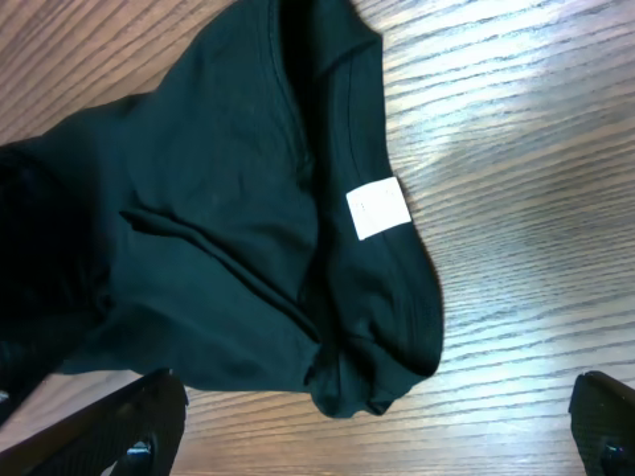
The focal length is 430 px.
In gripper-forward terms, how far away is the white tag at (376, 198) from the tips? Roughly 5.7 in.
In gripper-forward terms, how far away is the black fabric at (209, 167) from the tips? Roughly 6.2 in.
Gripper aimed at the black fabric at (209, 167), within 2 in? No.
